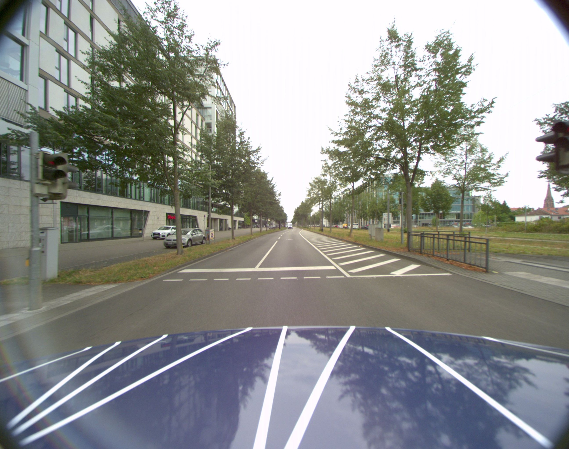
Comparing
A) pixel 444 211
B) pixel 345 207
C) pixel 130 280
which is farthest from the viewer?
pixel 345 207

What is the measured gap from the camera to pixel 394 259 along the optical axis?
8.73m

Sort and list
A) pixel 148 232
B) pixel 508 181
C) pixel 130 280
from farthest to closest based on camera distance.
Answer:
pixel 148 232 → pixel 508 181 → pixel 130 280

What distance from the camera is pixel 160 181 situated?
34.7 ft

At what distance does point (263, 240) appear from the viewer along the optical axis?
71.5ft

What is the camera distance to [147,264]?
8.48 m

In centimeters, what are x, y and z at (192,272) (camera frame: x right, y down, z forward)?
(-350, 173, 752)

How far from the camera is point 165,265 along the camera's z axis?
8.36 meters

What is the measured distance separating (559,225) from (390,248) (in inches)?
1512

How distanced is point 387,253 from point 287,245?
299 inches

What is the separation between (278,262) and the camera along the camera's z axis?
871cm

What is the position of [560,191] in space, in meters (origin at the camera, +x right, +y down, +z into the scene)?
(29.49, -3.79, 21.41)

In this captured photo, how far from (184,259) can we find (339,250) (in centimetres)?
832

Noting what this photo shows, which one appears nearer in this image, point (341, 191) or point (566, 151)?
point (566, 151)

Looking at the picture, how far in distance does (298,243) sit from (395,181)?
8.44 meters

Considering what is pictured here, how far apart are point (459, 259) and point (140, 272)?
12.2 metres

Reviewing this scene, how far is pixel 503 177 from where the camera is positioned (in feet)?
59.7

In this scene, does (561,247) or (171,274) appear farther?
(561,247)

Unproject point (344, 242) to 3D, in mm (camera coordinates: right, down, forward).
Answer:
(4738, 1305, 16134)

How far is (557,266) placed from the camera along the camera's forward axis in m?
6.46

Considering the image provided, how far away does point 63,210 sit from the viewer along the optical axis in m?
16.7

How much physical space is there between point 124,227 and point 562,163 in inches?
1223

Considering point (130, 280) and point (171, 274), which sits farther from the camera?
point (171, 274)
